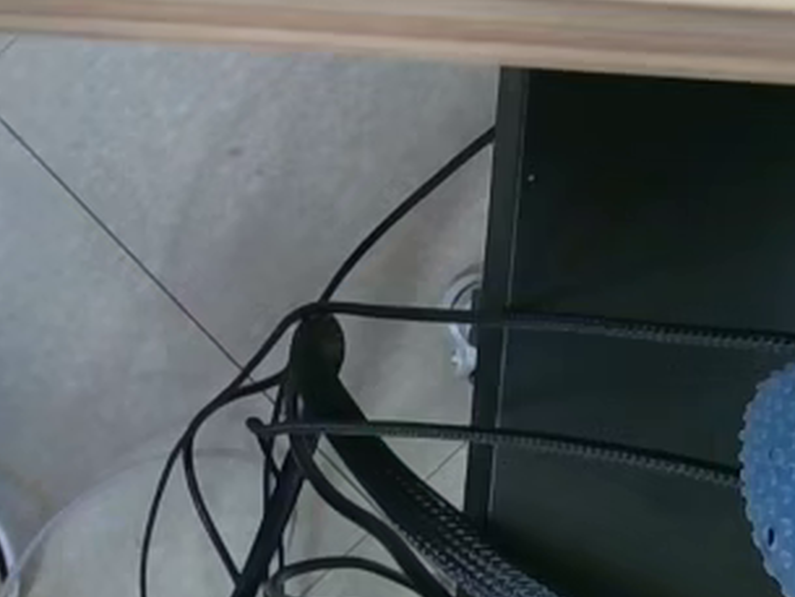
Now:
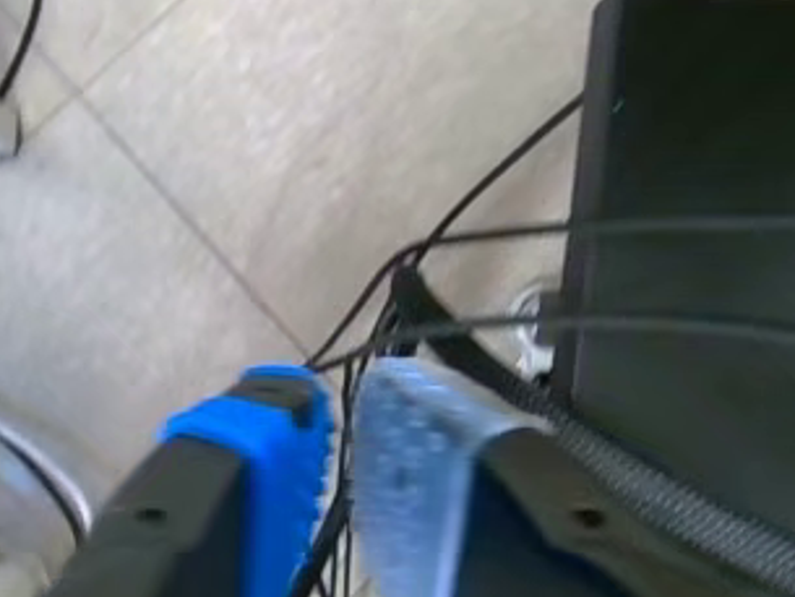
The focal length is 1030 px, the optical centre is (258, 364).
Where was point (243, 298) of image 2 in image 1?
[161, 302]
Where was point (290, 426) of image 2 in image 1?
on the gripper
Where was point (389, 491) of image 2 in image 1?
on the gripper
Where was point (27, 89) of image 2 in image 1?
out of view
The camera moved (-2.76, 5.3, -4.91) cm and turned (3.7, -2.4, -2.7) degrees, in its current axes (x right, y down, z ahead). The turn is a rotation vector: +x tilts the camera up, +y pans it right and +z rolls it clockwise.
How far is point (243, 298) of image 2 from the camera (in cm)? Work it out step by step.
Same point in image 1: (161, 302)
Lens distortion: small
With the camera's turn undone = (161, 302) rotated by (-3.7, 2.4, 2.7) degrees = (206, 365)
Parallax in y = 365 - 298 = 67 px
Pixels from centre = 365 - 364 = 1 px
Depth = (focal length · move down - pixels from centre · move ahead) / parallax = (1030 · 5.3 - 1 · (-4.91)) / 67 = (5459 - (-4.91)) / 67 = 5463.91 / 67 = 81.6 cm
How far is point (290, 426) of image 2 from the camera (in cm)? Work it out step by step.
Same point in image 1: it moves with the camera, so can't triangulate
Depth ≈ 10.5 cm
